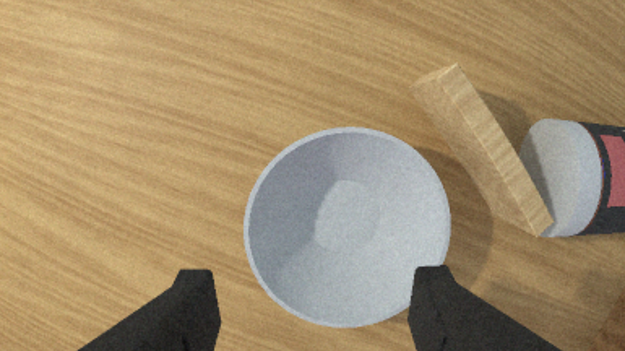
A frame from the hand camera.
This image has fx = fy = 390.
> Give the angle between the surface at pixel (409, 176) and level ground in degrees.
53
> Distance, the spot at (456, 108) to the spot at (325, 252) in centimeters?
11
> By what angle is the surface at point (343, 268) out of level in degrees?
47
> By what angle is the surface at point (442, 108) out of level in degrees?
90
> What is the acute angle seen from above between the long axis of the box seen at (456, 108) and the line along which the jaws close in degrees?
52
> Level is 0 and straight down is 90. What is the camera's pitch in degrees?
82
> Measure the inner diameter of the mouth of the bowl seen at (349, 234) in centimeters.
10
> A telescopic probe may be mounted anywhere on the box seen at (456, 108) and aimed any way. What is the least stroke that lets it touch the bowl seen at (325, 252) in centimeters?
2
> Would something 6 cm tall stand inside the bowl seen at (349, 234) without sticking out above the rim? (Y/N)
N.
